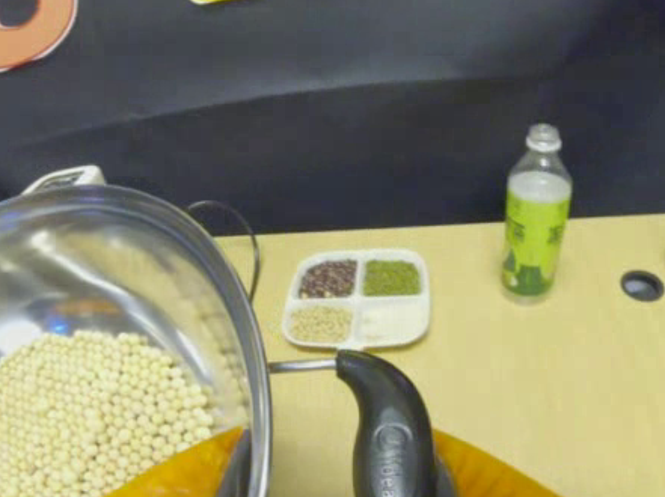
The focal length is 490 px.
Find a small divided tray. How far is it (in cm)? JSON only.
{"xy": [385, 321], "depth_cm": 50.5}
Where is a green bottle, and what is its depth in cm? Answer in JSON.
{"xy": [539, 178], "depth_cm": 42.1}
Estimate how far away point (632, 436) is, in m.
0.339
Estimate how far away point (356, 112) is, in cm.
68.4
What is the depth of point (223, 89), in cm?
67.2
